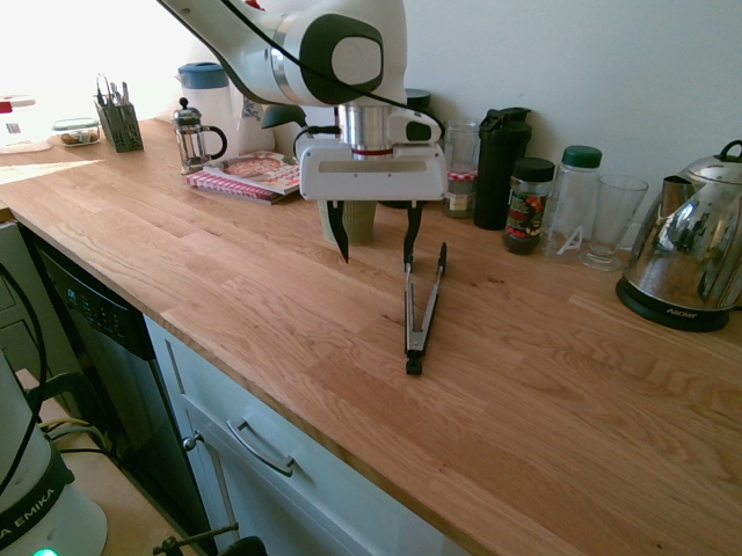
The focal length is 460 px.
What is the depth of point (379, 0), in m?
0.496
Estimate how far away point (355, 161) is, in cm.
60.0
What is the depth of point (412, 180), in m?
0.603
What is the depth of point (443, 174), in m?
0.593
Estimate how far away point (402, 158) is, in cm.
59.4
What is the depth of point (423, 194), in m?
0.611
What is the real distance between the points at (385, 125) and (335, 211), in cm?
14.1
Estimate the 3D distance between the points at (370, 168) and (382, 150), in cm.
3.2
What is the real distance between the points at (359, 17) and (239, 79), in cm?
15.6
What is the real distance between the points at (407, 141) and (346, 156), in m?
0.084
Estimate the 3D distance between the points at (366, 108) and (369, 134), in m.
0.031
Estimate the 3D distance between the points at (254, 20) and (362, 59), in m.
0.135
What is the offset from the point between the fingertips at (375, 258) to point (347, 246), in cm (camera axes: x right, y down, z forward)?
-4.0, -1.8, -1.5
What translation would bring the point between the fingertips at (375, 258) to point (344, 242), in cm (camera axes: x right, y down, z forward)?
-4.3, -2.2, -2.0
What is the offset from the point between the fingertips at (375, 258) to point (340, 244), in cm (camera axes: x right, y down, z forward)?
-5.0, -1.9, -1.8
